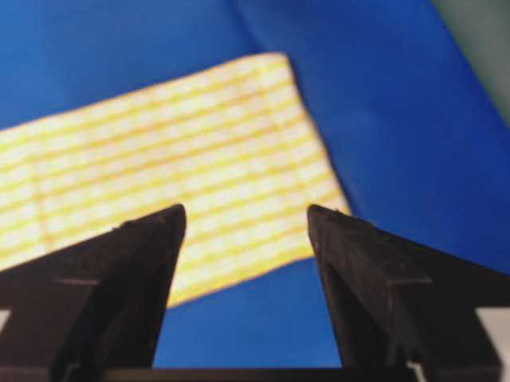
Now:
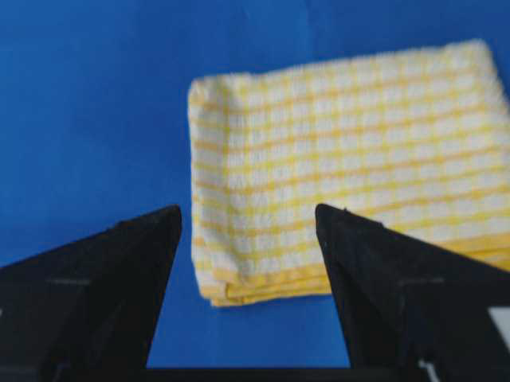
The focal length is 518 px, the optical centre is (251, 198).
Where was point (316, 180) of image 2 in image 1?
out of view
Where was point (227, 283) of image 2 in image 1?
out of view
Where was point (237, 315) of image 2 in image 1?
out of view
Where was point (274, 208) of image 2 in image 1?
out of view
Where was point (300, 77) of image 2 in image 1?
out of view
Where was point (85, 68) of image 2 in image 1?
out of view
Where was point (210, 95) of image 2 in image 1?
out of view
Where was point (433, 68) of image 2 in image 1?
out of view
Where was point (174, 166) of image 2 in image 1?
out of view
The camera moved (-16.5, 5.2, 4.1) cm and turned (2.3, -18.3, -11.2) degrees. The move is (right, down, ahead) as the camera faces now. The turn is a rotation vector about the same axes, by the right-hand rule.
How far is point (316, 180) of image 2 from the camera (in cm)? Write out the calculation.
Match in image 1: out of view, so can't triangulate
Depth by eye: about 28.8 cm
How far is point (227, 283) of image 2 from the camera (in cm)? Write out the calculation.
Match in image 1: out of view, so can't triangulate
Depth by eye: about 27.1 cm
